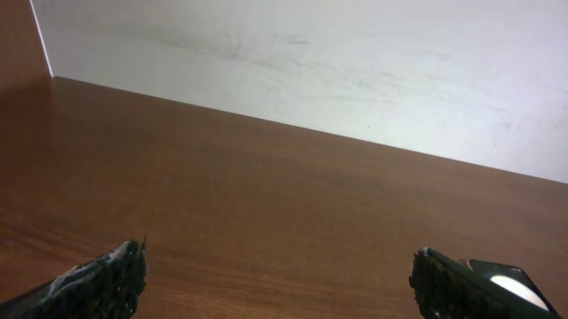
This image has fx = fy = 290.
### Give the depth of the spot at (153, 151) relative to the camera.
About 44.5 cm.

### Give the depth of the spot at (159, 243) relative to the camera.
About 30.0 cm.

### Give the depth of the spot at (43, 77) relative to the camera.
About 60.3 cm.

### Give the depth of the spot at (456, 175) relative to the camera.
About 56.5 cm.

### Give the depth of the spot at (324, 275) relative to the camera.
About 30.3 cm.

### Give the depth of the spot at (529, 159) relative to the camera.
About 60.4 cm.

